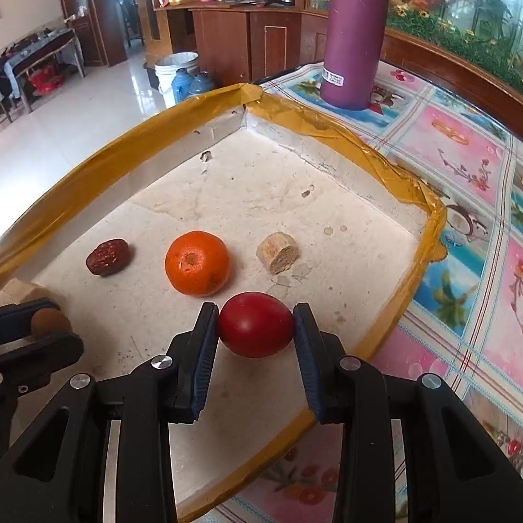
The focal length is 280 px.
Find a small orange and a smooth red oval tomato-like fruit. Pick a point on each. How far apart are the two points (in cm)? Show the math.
Small orange: pixel (198, 258), depth: about 13.6 cm
Smooth red oval tomato-like fruit: pixel (255, 327), depth: about 10.6 cm
Offset across the image: about 3.8 cm
Depth offset = 13.6 - 10.6 = 3.0 cm
Distance = sqrt(offset across the image^2 + depth offset^2) = sqrt(3.8^2 + 3.0^2) = 4.8 cm
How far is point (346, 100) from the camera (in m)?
0.268
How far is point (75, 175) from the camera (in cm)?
15.2
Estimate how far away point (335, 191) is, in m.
0.190
